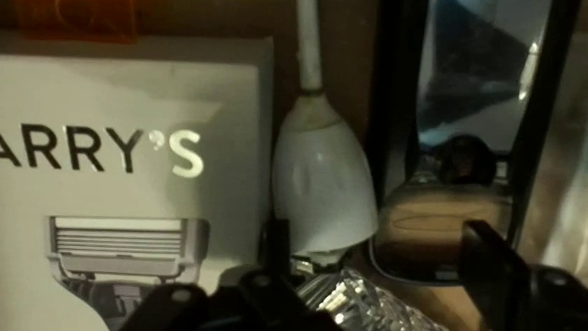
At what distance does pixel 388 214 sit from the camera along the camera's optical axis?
0.183 metres

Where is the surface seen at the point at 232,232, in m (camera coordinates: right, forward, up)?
(-0.019, 0.161, -0.021)

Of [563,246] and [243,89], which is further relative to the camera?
[563,246]

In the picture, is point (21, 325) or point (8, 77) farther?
point (21, 325)

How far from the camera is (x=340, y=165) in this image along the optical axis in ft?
0.544

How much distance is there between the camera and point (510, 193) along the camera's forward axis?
0.589ft

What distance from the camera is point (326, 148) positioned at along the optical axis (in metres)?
0.164

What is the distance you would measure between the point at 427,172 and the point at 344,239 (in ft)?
0.118

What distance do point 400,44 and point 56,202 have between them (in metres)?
0.116

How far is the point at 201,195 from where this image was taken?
155mm

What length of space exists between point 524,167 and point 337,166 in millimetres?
64

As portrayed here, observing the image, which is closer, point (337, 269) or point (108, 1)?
point (108, 1)

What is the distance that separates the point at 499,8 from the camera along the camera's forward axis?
0.498 ft

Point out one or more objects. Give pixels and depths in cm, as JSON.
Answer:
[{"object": "black-framed package", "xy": [482, 68], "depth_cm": 15.9}, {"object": "black round cap", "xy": [469, 160], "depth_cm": 17.2}]

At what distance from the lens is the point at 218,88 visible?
0.144 meters

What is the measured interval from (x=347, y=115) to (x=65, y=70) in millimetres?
91

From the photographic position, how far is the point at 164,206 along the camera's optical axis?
157mm

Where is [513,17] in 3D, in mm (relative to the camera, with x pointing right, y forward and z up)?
(64, 153, 43)
